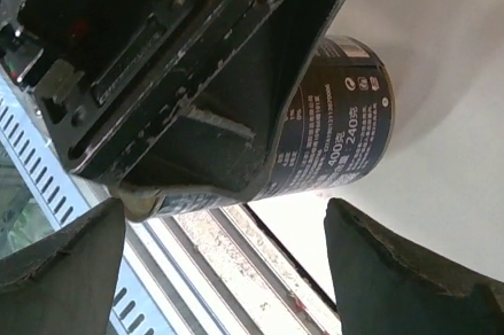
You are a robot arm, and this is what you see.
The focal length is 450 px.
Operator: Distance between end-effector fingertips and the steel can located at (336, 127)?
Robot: 56 millimetres away.
